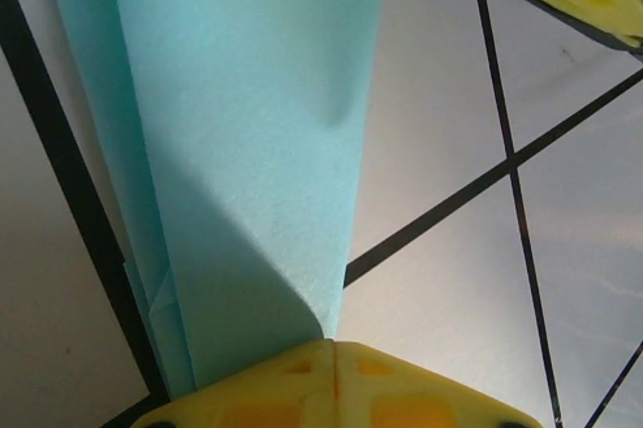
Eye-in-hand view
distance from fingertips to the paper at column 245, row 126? 5 cm
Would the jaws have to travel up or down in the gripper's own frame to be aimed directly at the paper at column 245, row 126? up
